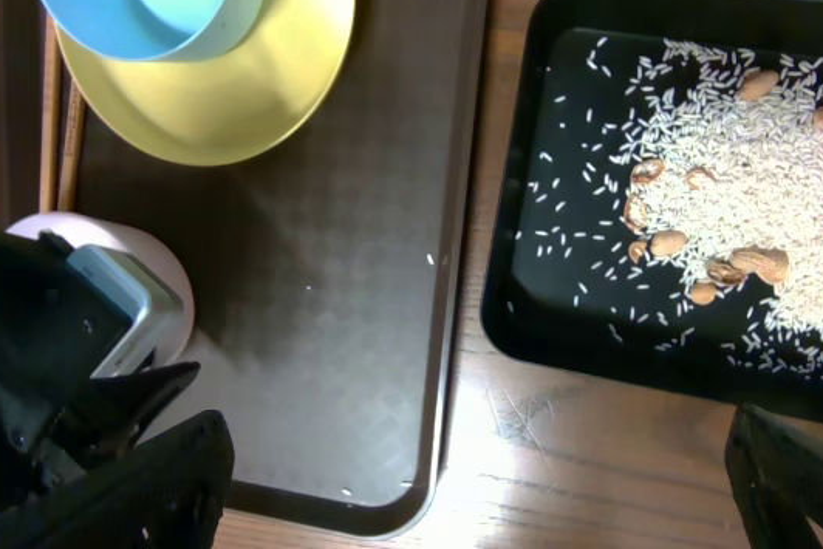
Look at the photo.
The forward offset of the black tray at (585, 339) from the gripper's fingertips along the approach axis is 175 millimetres.
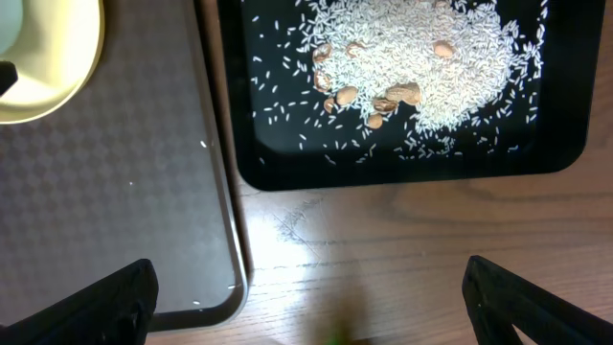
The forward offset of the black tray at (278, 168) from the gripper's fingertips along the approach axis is 188 millimetres.
